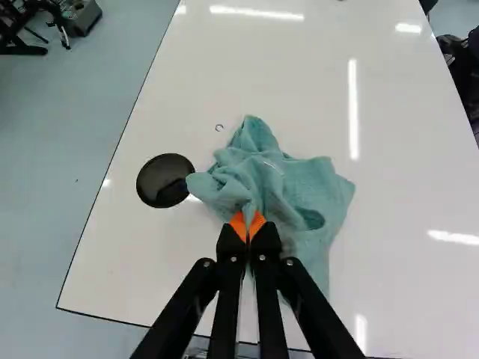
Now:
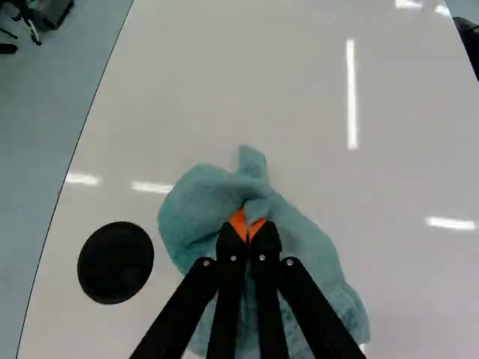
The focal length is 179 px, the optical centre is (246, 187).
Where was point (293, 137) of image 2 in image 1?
[302, 101]
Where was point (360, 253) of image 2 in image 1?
[351, 180]
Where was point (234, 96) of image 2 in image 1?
[257, 72]
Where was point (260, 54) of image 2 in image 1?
[277, 46]
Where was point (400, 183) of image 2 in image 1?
[382, 135]
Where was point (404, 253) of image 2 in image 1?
[386, 181]
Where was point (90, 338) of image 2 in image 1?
[144, 231]
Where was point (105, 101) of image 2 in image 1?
[159, 73]
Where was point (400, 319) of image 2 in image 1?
[384, 227]
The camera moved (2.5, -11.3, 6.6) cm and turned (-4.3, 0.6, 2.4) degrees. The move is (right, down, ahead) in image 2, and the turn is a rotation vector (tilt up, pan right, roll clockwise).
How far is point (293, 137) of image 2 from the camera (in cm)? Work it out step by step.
In image 1: (302, 101)
Lens distortion: small
Corrected for the turn = (302, 101) rotated by (4.3, -0.6, -2.4) degrees = (298, 82)
Parallax in y = 82 − 137 = -55 px
Pixels from centre = 82 − 187 = -105 px
Depth = (focal length × move down − pixels from centre × move ahead) / parallax = (179 × (-11.3) − (-105) × 6.6) / (-55) = (-2022.7 − (-693)) / (-55) = -1329.7 / (-55) = 24.2 cm
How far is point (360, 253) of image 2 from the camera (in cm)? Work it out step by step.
In image 1: (351, 180)
Lens distortion: small
Corrected for the turn = (351, 180) rotated by (4.3, -0.6, -2.4) degrees = (349, 162)
Parallax in y = 162 − 253 = -91 px
Pixels from centre = 162 − 187 = -25 px
Depth = (focal length × move down − pixels from centre × move ahead) / parallax = (179 × (-11.3) − (-25) × 6.6) / (-91) = (-2022.7 − (-165)) / (-91) = -1857.7 / (-91) = 20.4 cm
